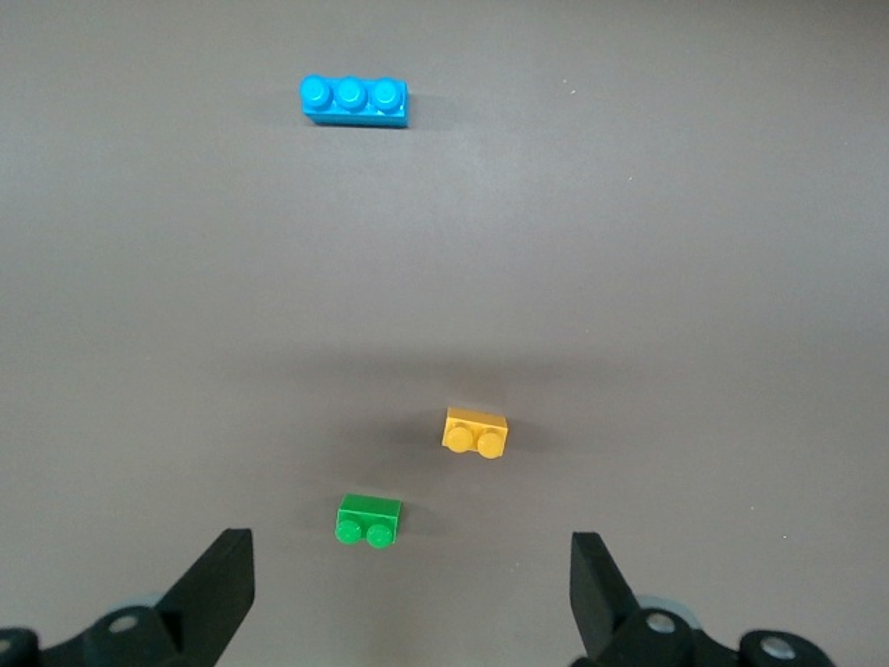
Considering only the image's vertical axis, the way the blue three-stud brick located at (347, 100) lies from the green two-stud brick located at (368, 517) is up.
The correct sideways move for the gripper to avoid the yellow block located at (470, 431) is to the left.
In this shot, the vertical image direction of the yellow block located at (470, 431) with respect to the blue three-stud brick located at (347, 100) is down.
